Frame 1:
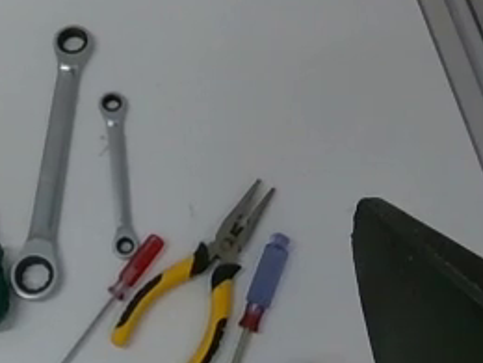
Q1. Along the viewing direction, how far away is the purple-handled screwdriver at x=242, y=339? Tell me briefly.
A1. 527mm, roughly.

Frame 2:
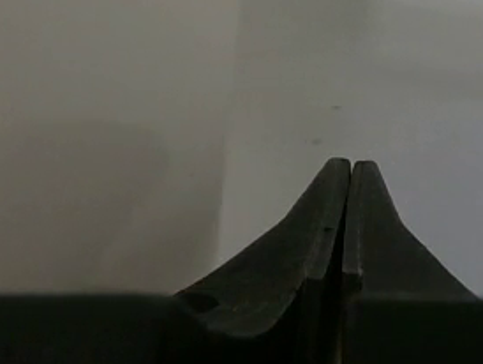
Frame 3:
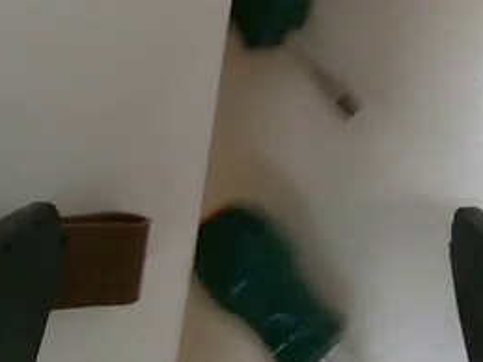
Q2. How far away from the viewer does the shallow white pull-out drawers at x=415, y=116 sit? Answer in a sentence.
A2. It's roughly 288mm from the lens.

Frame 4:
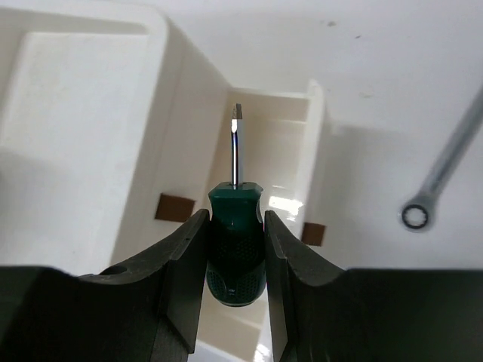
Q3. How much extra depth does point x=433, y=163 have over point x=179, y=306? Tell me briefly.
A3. Looks like 254mm.

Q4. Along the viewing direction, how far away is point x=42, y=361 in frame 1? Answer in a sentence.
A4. The depth is 511mm.

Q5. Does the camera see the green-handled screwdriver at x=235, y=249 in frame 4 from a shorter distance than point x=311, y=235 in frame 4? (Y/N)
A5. Y

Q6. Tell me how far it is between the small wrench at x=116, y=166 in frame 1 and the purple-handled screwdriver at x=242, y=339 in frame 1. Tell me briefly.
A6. Around 162mm.

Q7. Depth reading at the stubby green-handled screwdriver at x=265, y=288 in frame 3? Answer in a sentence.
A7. The camera is 260mm from the stubby green-handled screwdriver at x=265, y=288 in frame 3.

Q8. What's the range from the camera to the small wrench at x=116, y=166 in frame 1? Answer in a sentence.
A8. Its depth is about 567mm.

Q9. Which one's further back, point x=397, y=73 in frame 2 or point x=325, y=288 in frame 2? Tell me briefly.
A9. Point x=397, y=73 in frame 2, I'd say.

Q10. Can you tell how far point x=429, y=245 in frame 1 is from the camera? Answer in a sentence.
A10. That's 118mm.

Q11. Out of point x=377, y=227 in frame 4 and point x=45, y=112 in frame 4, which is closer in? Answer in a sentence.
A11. Point x=45, y=112 in frame 4 is closest.

